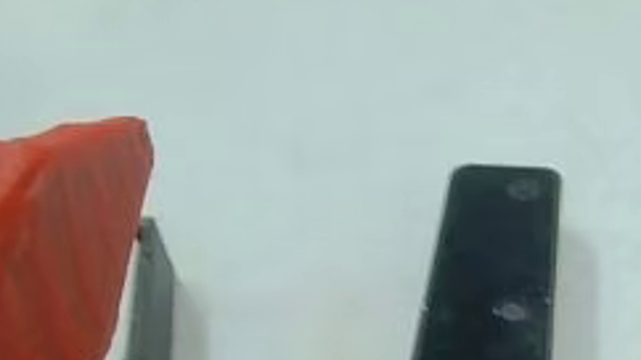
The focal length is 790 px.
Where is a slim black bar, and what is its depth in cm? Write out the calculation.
Location: (499, 279)
Endpoints: (428, 289), (553, 314)
Apparent size = √((553 − 428)² + (314 − 289)²) = 127 px
True size ≈ 2.6 cm
Distance from the camera = focal length × true size / apparent size = 790 × 2.6 / 127 = 16.2 cm
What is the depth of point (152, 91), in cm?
25.8
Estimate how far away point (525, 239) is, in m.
0.172
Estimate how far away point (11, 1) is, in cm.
31.5
